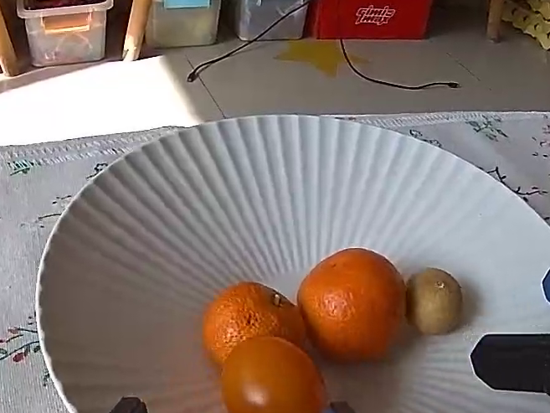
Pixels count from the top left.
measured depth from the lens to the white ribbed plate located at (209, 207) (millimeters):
266
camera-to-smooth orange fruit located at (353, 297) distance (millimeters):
215
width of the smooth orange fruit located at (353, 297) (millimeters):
38
